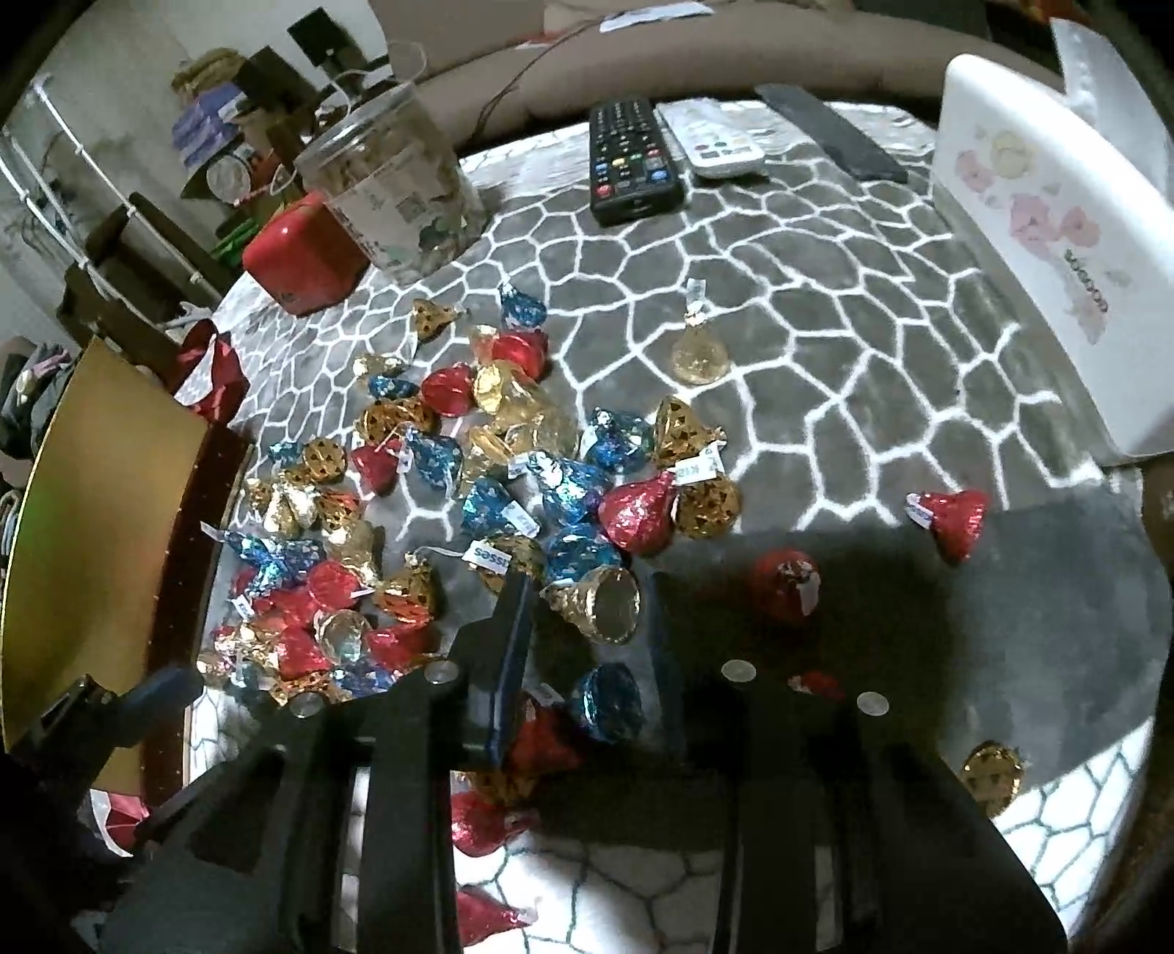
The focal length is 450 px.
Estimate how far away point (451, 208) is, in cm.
22.6
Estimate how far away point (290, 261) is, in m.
0.24
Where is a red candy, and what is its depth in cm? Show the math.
Position in the image: (633, 511)
Edge pixels: (631, 482), (654, 553)
Size in the image = sqrt((654 - 631)**2 + (553 - 482)**2) = 75 px
Physical size ~ 2.1 cm
Distance = focal length * physical size / size in the image = 450 * 2.1 / 75 = 12.6 cm
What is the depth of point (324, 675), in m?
0.14
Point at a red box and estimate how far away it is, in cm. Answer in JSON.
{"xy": [303, 256], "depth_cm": 23.7}
